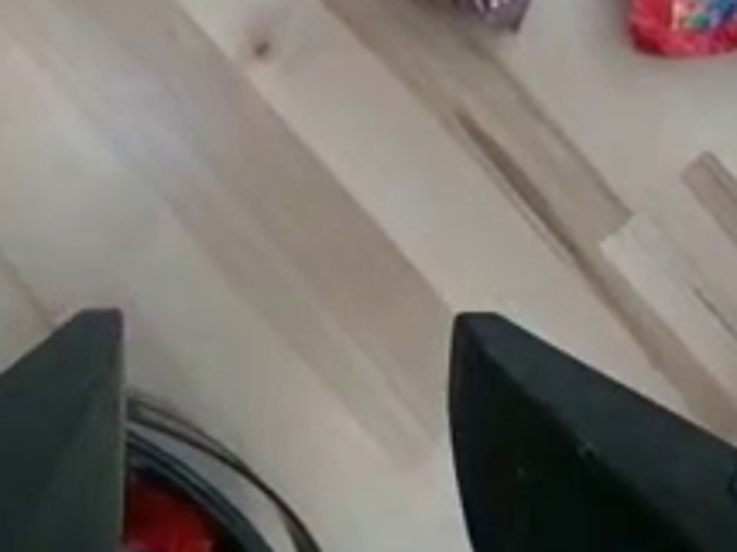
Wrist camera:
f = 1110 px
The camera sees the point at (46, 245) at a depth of 33 centimetres.
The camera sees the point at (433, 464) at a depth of 34 centimetres.
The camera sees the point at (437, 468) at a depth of 35 centimetres.
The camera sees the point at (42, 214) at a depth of 33 centimetres.
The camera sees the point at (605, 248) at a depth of 34 centimetres.
